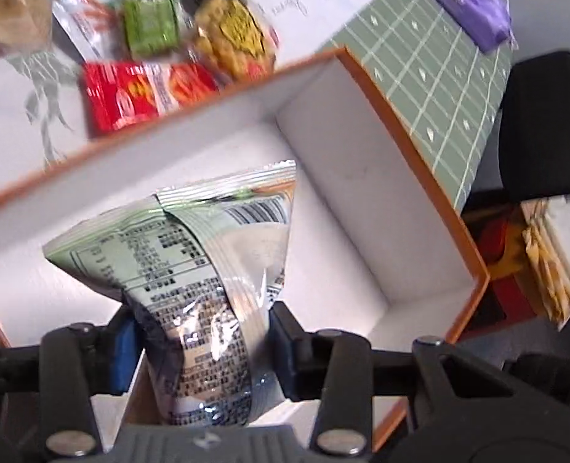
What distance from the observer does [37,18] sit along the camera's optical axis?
0.331ft

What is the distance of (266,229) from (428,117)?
0.474m

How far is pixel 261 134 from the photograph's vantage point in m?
0.388

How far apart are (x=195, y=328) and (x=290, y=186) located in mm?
68

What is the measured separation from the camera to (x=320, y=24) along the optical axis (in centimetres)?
49.7

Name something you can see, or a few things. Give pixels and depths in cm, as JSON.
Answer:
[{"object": "yellow packet", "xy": [236, 35], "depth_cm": 36.7}, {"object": "green checked tablecloth", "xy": [429, 45], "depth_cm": 63.3}, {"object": "open orange box", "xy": [379, 185], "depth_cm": 34.2}, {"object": "small green packet", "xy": [150, 26], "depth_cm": 32.6}, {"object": "red packet", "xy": [147, 91], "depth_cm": 33.2}, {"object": "pale green snack packet", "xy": [190, 272], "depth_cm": 12.2}]

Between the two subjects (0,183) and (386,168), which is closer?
(0,183)

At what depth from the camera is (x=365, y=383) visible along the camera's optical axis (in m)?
0.080

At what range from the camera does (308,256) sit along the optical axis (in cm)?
37.9

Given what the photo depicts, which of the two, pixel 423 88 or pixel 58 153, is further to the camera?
pixel 423 88

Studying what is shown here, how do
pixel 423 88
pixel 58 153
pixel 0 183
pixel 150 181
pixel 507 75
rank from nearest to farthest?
pixel 0 183, pixel 58 153, pixel 150 181, pixel 423 88, pixel 507 75

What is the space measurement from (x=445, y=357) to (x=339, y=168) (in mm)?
281

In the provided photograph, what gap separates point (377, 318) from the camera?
0.400 meters

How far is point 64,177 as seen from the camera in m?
0.197

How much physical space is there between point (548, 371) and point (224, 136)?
733mm

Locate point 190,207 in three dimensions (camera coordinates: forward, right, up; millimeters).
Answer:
(142, -29, 7)

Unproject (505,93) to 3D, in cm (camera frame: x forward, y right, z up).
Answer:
(80.6, 44.1, 25.8)

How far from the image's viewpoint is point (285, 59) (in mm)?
444
